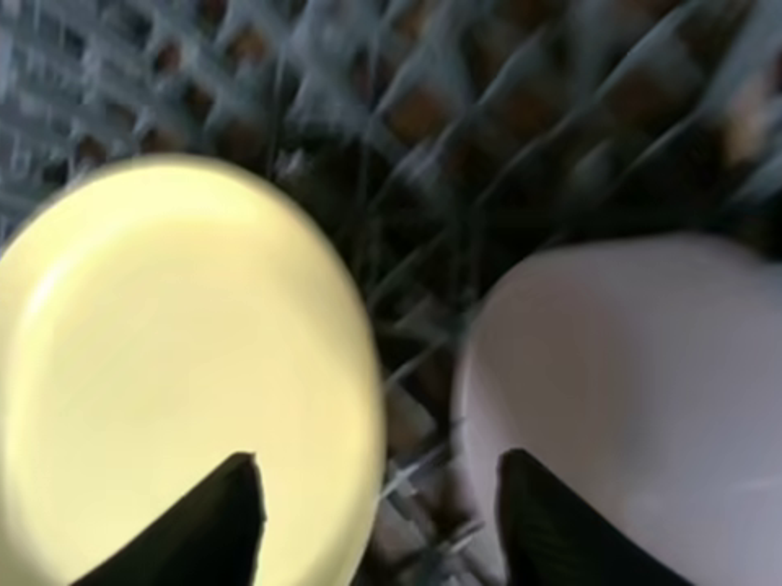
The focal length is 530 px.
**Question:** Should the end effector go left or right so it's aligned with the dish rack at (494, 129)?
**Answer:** Right.

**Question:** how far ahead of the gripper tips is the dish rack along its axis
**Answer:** 201 mm.

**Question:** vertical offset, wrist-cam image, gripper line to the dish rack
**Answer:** 30 mm up.

